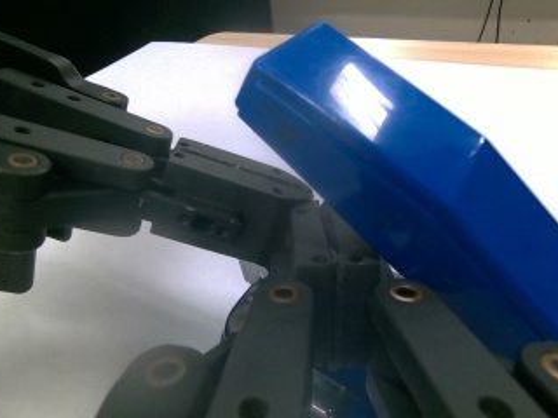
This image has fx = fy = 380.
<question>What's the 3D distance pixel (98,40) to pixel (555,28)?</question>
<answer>47.9 in.</answer>
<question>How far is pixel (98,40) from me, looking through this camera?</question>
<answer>28.2 in.</answer>
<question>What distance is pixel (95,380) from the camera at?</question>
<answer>5.4 in.</answer>
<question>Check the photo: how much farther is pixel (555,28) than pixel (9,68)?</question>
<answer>38.1 in.</answer>
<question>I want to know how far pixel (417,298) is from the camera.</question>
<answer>2.6 in.</answer>
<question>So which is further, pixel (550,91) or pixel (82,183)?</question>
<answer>Pixel (550,91).</answer>
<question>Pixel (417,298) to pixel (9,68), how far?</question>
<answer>4.8 in.</answer>
